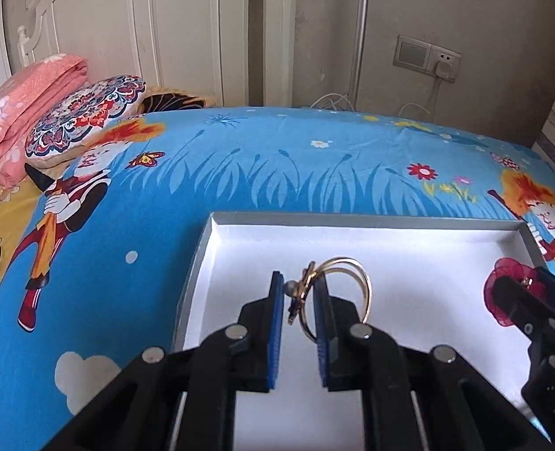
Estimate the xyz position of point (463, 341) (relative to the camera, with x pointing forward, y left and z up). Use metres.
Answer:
(0.148, -0.131, -0.086)

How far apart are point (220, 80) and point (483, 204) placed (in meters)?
0.71

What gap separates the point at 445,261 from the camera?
0.19m

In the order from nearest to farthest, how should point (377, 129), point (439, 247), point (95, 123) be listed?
1. point (439, 247)
2. point (377, 129)
3. point (95, 123)

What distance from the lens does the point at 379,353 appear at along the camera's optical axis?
64 mm

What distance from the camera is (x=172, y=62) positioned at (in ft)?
2.20

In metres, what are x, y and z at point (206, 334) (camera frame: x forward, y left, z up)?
(0.161, 0.046, -0.070)

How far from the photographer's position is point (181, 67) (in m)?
0.68

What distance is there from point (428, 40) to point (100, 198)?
73.2 cm

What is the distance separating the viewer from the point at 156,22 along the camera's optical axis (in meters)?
0.58

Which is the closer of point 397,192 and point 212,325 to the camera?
point 212,325

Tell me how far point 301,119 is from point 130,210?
9.53 inches

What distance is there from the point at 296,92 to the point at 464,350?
0.72 m

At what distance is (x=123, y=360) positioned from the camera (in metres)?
0.15

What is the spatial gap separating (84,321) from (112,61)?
949 millimetres

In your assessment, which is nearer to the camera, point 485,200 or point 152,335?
point 152,335

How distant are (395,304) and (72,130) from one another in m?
0.63

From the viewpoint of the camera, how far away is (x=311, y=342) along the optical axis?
160mm

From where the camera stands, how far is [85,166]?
0.926 ft

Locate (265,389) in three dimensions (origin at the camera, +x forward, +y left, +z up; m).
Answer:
(0.062, 0.004, -0.043)

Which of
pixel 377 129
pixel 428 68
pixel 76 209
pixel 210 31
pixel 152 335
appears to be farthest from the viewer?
pixel 210 31

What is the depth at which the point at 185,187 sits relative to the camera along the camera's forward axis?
0.856 ft

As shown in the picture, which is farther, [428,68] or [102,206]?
[428,68]
